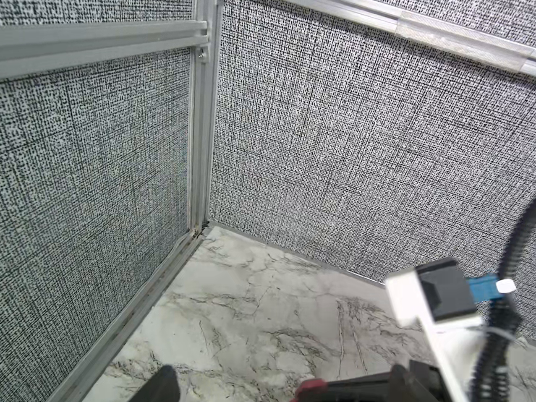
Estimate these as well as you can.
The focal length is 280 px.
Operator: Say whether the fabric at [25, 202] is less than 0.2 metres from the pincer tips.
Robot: nope
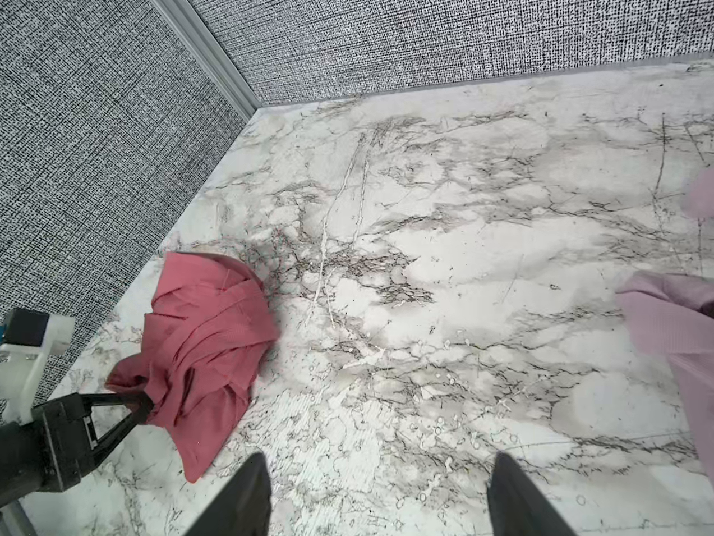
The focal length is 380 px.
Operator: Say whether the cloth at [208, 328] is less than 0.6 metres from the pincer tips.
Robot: yep
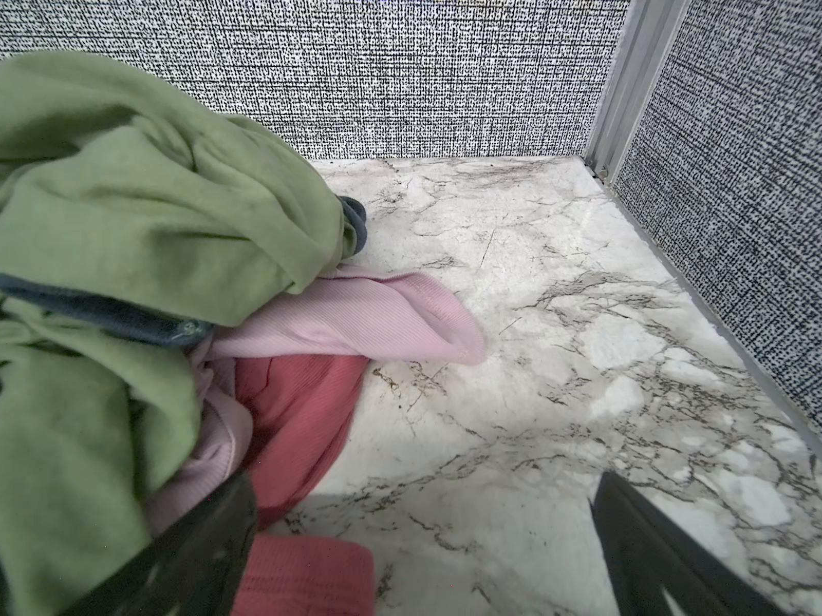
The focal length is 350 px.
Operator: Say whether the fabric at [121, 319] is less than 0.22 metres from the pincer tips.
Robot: yep
